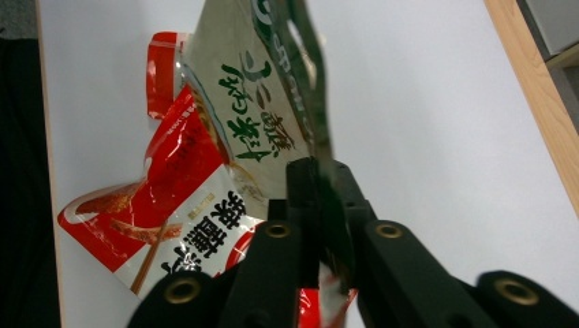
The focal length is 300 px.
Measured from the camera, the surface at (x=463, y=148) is 0.32 m away.
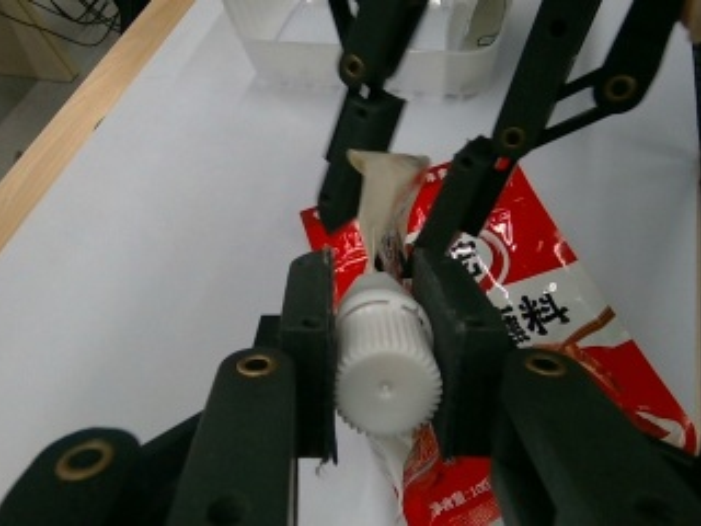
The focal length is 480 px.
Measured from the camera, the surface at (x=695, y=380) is 0.27 m away.
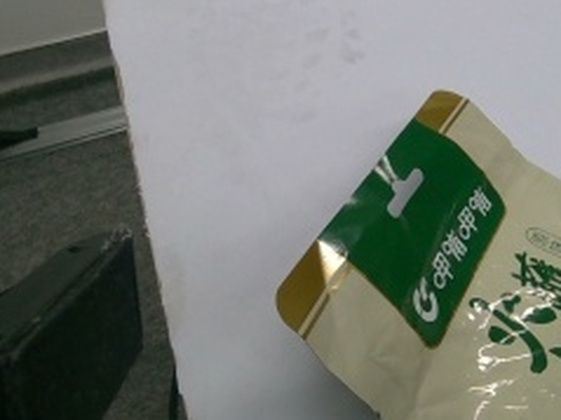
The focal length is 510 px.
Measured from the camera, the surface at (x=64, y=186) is 1.15 m away.
